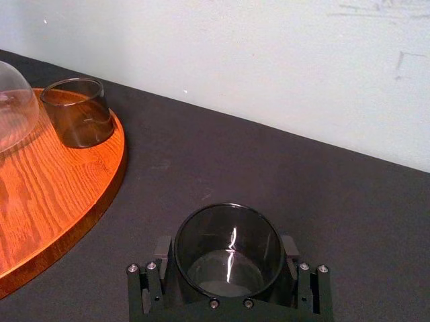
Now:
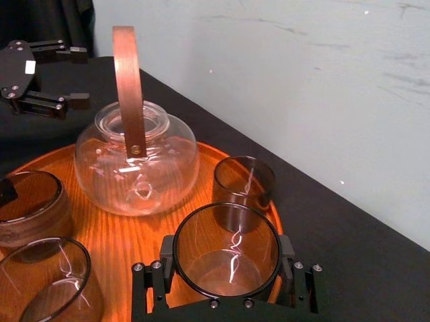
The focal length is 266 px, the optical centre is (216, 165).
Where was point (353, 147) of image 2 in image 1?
[180, 55]
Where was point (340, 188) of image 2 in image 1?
[185, 96]
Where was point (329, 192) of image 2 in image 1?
[177, 102]
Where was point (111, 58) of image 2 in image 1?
out of view
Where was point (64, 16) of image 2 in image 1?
out of view
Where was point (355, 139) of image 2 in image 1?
[178, 47]
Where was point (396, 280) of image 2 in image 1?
[225, 145]
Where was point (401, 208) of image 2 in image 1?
[228, 95]
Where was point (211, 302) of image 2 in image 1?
on the gripper
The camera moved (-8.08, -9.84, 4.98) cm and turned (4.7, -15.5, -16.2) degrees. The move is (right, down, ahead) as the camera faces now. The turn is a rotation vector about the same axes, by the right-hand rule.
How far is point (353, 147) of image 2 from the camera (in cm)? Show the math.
Match in image 1: (180, 55)
Lens distortion: small
Corrected for the turn = (180, 55) rotated by (-4.7, 15.5, 16.2) degrees = (280, 83)
Disparity in x = 280 - 353 = -73 px
Pixels from centre = 280 - 216 = 64 px
Depth = (focal length * move right - pixels from centre * move ahead) / disparity = (266 * (-8.08) - 64 * 4.98) / (-73) = (-2149.28 - 318.72) / (-73) = -2468 / (-73) = 33.8 cm
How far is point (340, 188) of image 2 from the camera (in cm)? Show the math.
Match in image 1: (185, 96)
Lens distortion: small
Corrected for the turn = (185, 96) rotated by (-4.7, 15.5, 16.2) degrees = (274, 122)
Disparity in x = 274 - 340 = -66 px
Pixels from centre = 274 - 216 = 58 px
Depth = (focal length * move right - pixels from centre * move ahead) / disparity = (266 * (-8.08) - 58 * 4.98) / (-66) = (-2149.28 - 288.84) / (-66) = -2438.12 / (-66) = 36.9 cm
